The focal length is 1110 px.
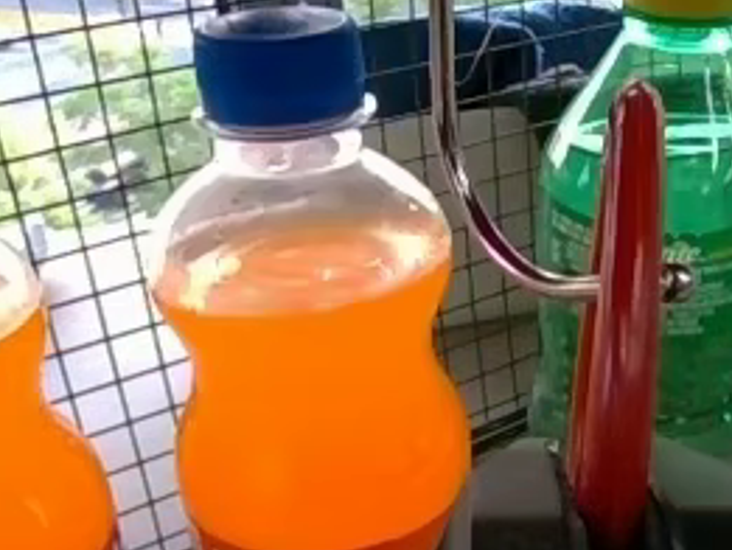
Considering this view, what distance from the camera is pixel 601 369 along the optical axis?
2.98 inches

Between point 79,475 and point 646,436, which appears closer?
point 646,436

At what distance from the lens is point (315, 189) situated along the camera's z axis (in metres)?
0.21

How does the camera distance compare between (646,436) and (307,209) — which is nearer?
(646,436)

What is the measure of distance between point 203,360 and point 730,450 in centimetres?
17.3

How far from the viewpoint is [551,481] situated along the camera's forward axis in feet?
0.27

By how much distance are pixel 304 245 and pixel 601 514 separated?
13.1 centimetres

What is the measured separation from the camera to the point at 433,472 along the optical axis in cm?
21.3

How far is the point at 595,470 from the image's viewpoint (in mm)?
76

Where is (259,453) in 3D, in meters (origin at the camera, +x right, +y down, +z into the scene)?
(-0.020, 0.034, 0.212)

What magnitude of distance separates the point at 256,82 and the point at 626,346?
139 mm

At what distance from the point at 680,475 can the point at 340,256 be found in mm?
125

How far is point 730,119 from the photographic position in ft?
0.92

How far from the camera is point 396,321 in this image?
7.93 inches

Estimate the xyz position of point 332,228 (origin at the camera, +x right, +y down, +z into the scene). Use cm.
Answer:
(-0.6, -0.8, 20.5)

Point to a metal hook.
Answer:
[441, 29]

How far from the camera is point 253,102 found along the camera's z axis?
0.20 metres
